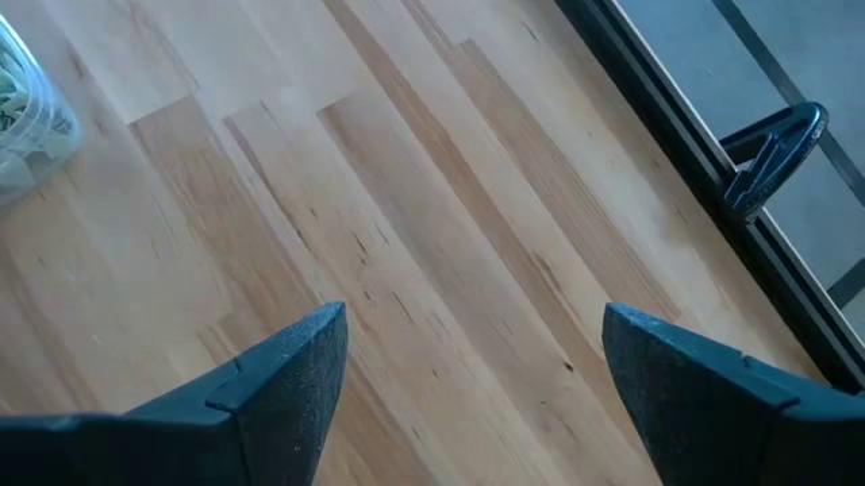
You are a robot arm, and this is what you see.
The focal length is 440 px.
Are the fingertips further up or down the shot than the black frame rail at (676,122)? Down.
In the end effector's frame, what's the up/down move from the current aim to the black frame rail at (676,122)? Up: 31 mm.
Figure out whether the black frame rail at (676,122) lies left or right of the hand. Right.
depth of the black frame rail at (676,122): 283 mm.
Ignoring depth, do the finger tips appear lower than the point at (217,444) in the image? No.
